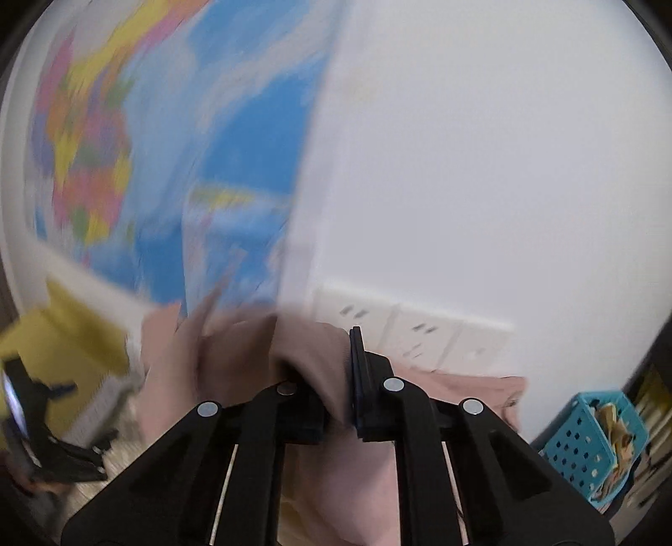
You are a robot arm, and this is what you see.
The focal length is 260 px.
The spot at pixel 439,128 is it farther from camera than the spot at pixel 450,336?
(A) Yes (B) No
(B)
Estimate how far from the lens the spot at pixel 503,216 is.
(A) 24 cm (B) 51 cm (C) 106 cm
(A)
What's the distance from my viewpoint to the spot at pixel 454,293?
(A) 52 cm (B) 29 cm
(B)
